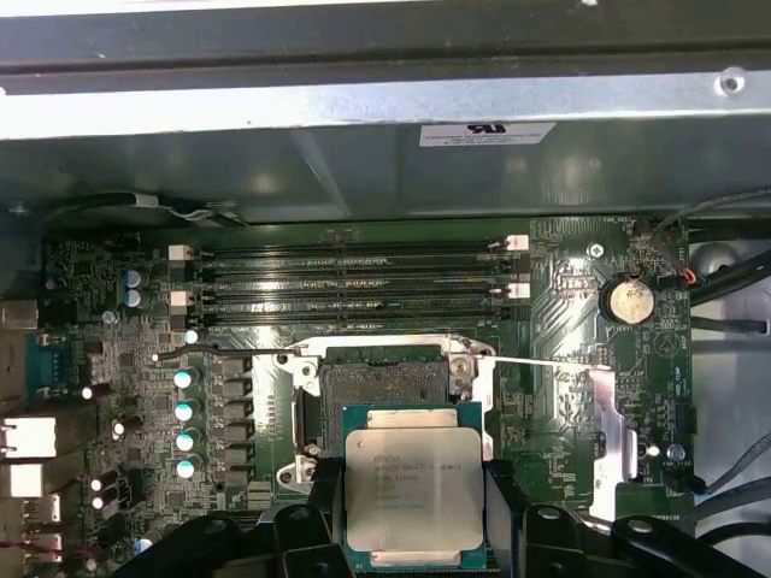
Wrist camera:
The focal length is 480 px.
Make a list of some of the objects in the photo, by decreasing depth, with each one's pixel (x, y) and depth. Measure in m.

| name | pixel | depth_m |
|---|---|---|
| black cable | [724, 325] | 0.235 |
| black cable | [733, 278] | 0.227 |
| black cable | [728, 531] | 0.225 |
| cylindrical capacitor | [134, 423] | 0.221 |
| cylindrical capacitor | [133, 298] | 0.221 |
| green motherboard | [187, 431] | 0.220 |
| cylindrical capacitor | [98, 390] | 0.220 |
| cylindrical capacitor | [110, 495] | 0.219 |
| cylindrical capacitor | [131, 278] | 0.219 |
| cylindrical capacitor | [106, 479] | 0.218 |
| cylindrical capacitor | [186, 377] | 0.217 |
| cylindrical capacitor | [186, 441] | 0.217 |
| cylindrical capacitor | [189, 465] | 0.217 |
| cylindrical capacitor | [184, 411] | 0.217 |
| black cable | [658, 233] | 0.201 |
| black cable | [741, 495] | 0.182 |

